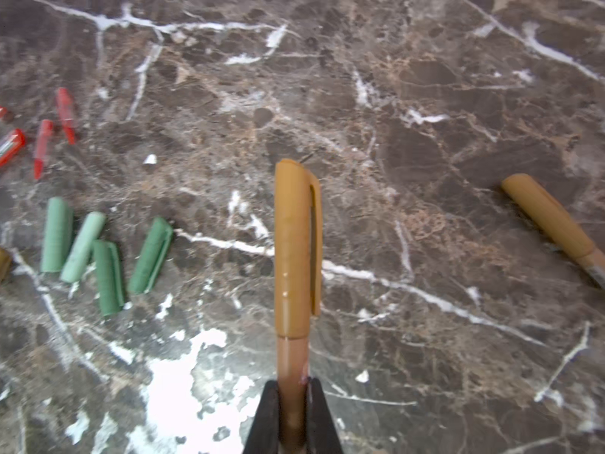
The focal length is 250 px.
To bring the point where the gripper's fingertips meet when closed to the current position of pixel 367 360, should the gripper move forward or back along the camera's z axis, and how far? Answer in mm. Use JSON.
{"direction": "forward", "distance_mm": 83}

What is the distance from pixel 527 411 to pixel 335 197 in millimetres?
173

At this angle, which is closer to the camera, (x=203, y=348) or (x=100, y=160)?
(x=203, y=348)

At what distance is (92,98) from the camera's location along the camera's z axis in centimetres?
22.7

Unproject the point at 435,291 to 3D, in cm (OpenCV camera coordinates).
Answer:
(8.8, 4.1, 17.6)

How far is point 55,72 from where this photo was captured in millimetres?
235

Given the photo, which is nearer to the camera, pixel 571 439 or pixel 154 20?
pixel 571 439

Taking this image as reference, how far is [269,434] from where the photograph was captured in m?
0.07

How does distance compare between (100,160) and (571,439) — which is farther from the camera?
(100,160)

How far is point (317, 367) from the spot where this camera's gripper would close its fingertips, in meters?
0.10

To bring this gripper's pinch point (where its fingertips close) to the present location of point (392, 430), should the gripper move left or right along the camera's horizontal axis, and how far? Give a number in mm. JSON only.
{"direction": "right", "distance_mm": 65}

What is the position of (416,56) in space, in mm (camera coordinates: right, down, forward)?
(84, -118, 194)

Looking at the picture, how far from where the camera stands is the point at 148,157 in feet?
0.70

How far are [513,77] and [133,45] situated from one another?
0.31m

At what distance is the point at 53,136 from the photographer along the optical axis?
22.7cm

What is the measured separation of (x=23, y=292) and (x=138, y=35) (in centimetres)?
24.3

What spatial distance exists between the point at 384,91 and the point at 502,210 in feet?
0.37

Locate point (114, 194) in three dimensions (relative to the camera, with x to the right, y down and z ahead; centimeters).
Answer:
(-16.5, -2.6, 21.4)

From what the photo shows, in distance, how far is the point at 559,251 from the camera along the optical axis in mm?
170

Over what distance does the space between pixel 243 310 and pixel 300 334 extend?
0.12m

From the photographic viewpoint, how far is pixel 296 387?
8.3 centimetres

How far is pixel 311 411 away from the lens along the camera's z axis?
2.89 inches

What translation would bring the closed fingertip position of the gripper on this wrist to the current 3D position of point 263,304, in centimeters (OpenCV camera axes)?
(-2.3, 0.4, 9.5)

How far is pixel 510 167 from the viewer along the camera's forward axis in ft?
0.59

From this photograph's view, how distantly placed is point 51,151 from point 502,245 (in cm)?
37.9
